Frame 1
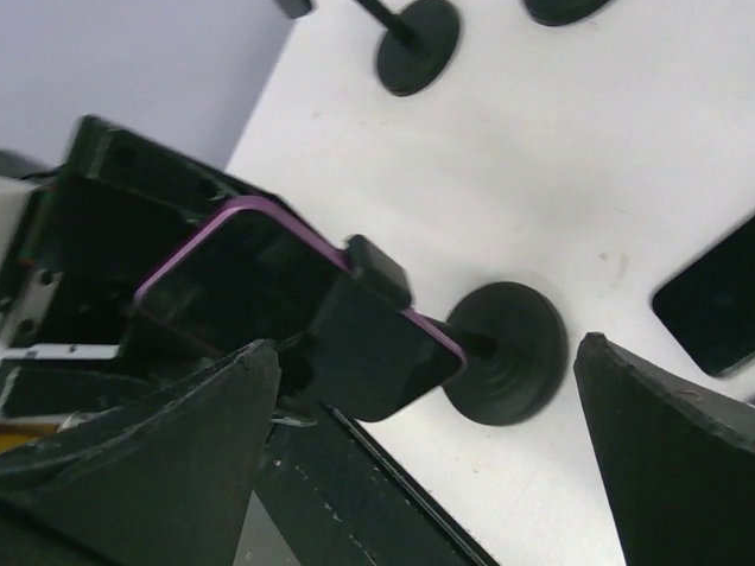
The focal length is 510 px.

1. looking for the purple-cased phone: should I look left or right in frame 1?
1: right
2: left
2: left
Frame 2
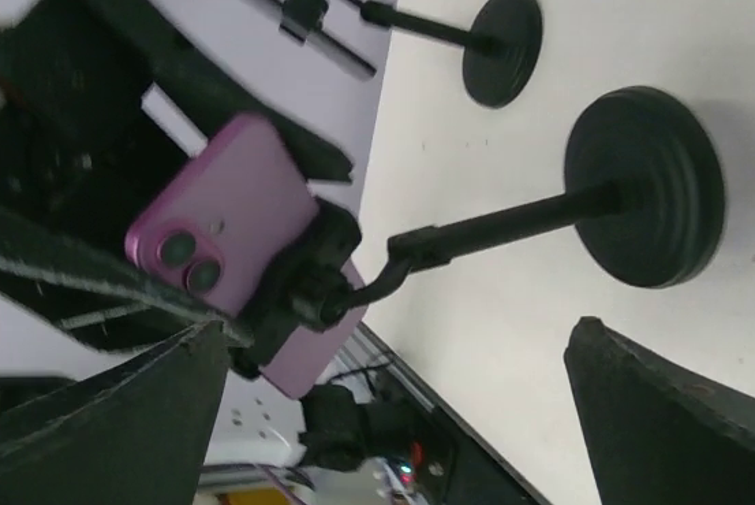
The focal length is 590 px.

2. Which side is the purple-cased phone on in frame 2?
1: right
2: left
2: left
